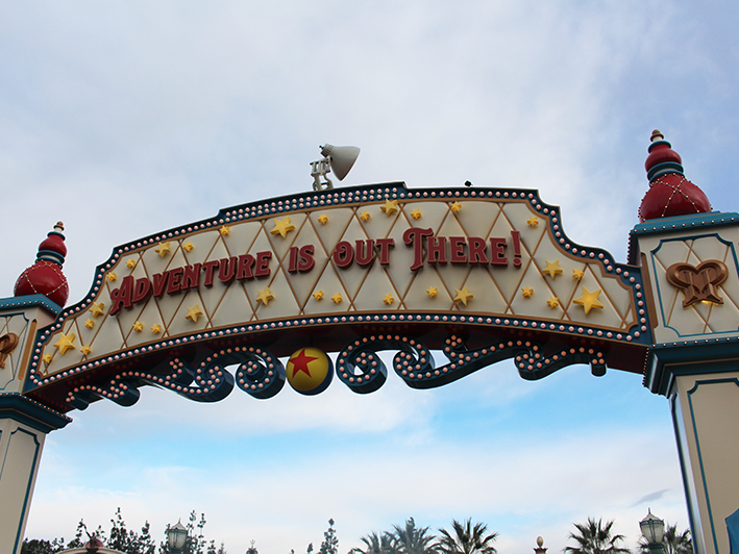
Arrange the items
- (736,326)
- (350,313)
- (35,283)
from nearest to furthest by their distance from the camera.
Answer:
(736,326), (350,313), (35,283)

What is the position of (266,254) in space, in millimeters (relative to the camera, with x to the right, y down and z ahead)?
(-1357, -295, 8494)

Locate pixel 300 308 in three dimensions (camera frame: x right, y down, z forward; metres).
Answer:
(-0.85, 0.39, 7.98)

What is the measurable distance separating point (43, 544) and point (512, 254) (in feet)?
99.2

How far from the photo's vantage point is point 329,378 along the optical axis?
794cm

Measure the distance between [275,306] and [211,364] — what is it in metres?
1.12

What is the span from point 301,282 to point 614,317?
3692 mm

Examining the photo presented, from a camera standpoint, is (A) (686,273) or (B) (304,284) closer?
(A) (686,273)

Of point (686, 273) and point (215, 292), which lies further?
point (215, 292)

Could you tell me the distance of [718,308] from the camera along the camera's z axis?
21.4 feet

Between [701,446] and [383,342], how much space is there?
3446 millimetres

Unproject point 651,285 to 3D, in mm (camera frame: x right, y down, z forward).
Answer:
(2951, 92, 6852)

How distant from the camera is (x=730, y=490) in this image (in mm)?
5831

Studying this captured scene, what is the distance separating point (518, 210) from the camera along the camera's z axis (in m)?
7.94

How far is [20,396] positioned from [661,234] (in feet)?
27.2

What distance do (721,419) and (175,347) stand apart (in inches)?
242

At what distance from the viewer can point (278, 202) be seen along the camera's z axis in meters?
8.91

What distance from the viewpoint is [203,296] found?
28.1ft

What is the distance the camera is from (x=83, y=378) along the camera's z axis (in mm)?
8755

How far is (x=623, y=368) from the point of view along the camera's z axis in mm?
7268

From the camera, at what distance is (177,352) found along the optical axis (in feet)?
27.4

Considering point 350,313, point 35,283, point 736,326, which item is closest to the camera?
point 736,326
